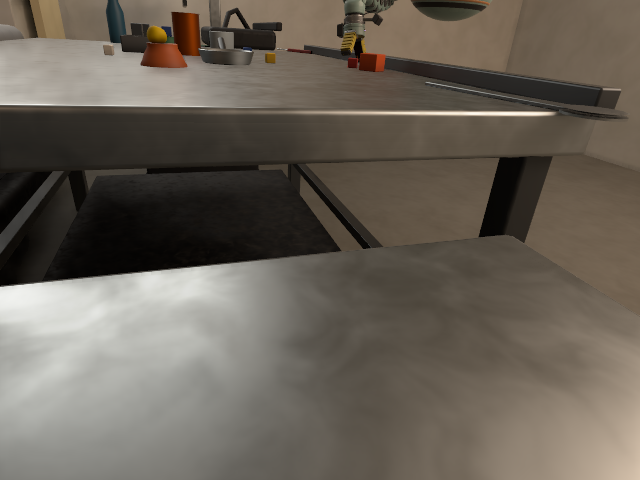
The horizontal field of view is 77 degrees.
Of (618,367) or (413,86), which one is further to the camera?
(413,86)

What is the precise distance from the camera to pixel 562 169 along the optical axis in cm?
366.1

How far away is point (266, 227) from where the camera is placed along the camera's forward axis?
5.532ft

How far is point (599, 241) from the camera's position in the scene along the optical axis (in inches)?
90.48

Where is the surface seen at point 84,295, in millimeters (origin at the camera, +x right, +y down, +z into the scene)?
(-163, 38, 278)

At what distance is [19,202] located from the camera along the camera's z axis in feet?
5.600

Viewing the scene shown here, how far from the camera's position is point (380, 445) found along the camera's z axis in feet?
0.620

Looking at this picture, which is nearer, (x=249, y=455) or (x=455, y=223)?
(x=249, y=455)

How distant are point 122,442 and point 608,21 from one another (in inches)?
204.98

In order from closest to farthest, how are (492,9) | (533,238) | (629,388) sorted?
1. (629,388)
2. (533,238)
3. (492,9)

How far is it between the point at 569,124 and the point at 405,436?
707 mm

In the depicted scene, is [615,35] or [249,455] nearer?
[249,455]

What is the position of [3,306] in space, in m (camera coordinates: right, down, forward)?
(-0.207, 0.043, 0.262)

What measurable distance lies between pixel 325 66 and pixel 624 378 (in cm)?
129.0

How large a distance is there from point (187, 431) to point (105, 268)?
1.314 m

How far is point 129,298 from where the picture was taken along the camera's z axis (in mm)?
278

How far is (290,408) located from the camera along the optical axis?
0.671ft

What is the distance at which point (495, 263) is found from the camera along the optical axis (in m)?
0.355

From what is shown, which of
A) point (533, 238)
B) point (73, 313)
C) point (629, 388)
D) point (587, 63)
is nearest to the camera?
point (629, 388)

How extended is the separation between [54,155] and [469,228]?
7.271 feet

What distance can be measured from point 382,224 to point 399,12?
3.283 m

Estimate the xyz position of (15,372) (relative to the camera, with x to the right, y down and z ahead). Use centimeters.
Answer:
(-16.2, 7.1, 21.4)

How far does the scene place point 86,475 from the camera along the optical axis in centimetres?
16.8
